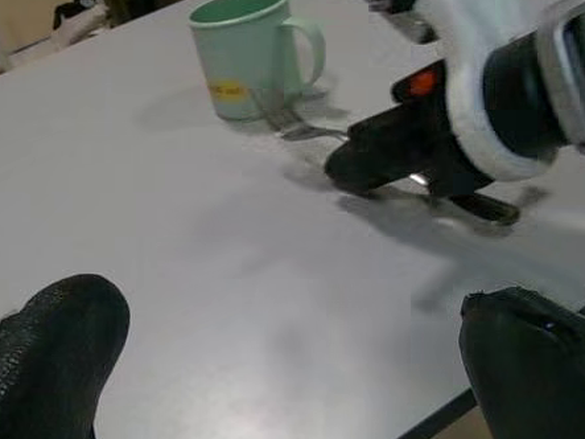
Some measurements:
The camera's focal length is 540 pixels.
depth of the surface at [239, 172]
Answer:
38.1 cm, roughly.
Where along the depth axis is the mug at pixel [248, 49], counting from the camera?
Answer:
The camera is 38.0 cm from the mug at pixel [248, 49].
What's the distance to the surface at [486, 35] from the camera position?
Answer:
Estimated at 21.8 cm.
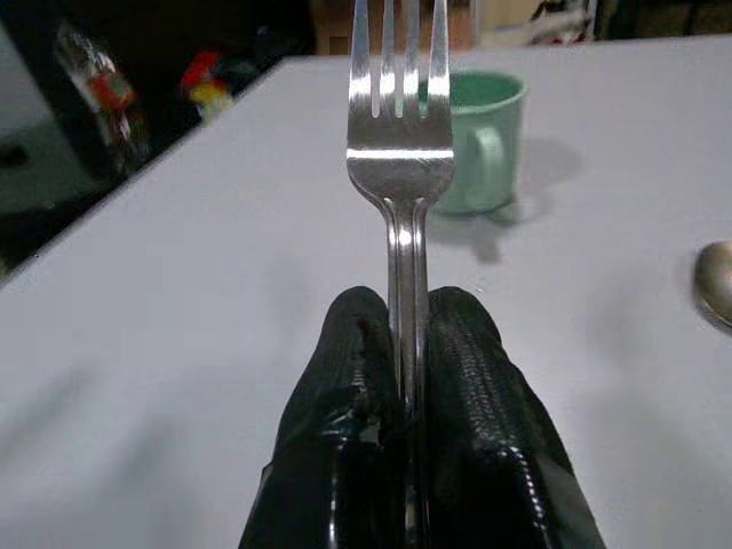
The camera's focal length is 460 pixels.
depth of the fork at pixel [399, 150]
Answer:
11.5 cm, roughly.
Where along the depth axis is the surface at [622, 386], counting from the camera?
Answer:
The camera is 21.1 cm from the surface at [622, 386].
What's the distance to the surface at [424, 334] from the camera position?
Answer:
Estimated at 8.4 cm.
